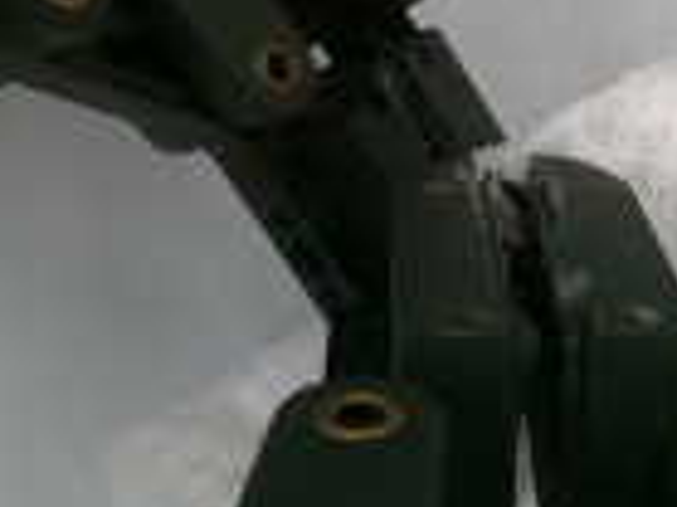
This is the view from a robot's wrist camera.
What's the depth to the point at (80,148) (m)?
0.194 m
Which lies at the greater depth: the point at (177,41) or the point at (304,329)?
the point at (304,329)
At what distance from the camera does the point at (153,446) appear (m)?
0.167 m
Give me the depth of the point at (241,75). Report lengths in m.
0.104 m
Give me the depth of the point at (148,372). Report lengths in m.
0.174 m
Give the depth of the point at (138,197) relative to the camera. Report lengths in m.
0.187 m
